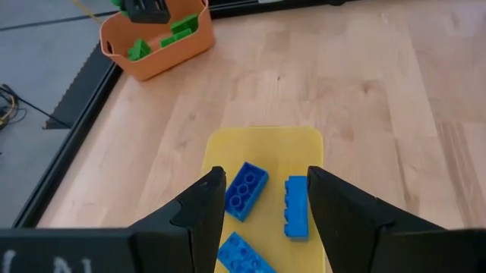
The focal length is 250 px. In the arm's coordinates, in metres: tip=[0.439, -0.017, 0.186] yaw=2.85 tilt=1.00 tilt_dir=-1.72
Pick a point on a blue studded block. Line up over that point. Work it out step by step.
Blue studded block: pixel (296, 228)
Spot straight below the gripper: (293, 259)
Gap right in the image ≈ 0.008 m
Gap up in the image ≈ 0.021 m
Image right, in the arm's axes = (cos(yaw), sin(yaw)) = (cos(2.85), sin(2.85)) = (-0.958, 0.287)
Image up, in the arm's axes = (-sin(yaw), cos(yaw)) = (-0.287, -0.958)
Move = gap right * image right + gap up * image up = 0.008 * (-0.958, 0.287) + 0.021 * (-0.287, -0.958) = (-0.014, -0.018) m
Goal = tip + move = (0.439, -0.017) + (-0.014, -0.018) = (0.425, -0.035) m
Distance to move = sqrt((-0.014)^2 + (-0.018)^2) = 0.023 m
Lined up before the move (within 0.02 m)? 0.023 >= 0.02, so no
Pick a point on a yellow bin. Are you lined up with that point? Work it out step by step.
Yellow bin: pixel (282, 149)
Spot straight below the gripper: (293, 259)
Gap right in the image ≈ 0.003 m
Gap up in the image ≈ 0.117 m
Image right, in the arm's axes = (cos(yaw), sin(yaw)) = (cos(2.85), sin(2.85)) = (-0.958, 0.287)
Image up, in the arm's axes = (-sin(yaw), cos(yaw)) = (-0.287, -0.958)
Move = gap right * image right + gap up * image up = 0.003 * (-0.958, 0.287) + 0.117 * (-0.287, -0.958) = (-0.036, -0.111) m
Goal = tip + move = (0.439, -0.017) + (-0.036, -0.111) = (0.403, -0.128) m
Distance to move = sqrt((-0.036)^2 + (-0.111)^2) = 0.117 m
Lined up (within 0.02 m)? 0.117 >= 0.02, so no
